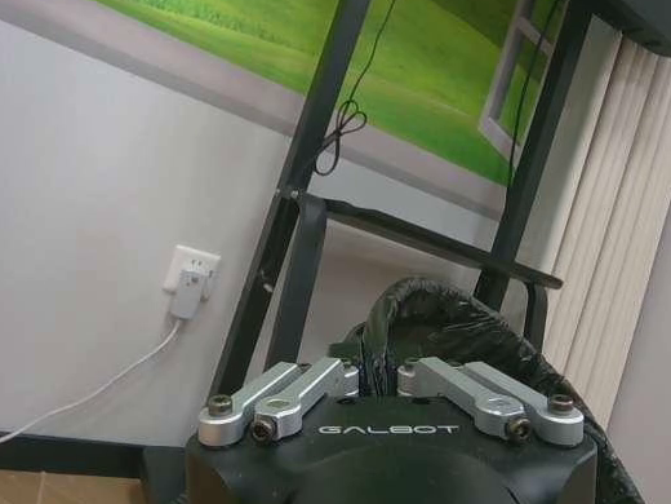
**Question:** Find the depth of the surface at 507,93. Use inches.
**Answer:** Looks like 46.6 in.

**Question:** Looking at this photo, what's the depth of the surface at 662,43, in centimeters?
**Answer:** 106.0 cm from the camera.

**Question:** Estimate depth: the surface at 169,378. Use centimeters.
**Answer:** Roughly 95.7 cm.

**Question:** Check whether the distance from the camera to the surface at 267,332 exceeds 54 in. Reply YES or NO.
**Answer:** NO.

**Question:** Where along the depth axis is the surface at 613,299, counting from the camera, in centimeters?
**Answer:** Maybe 122.1 cm.

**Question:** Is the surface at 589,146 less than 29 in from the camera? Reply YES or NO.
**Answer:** NO.

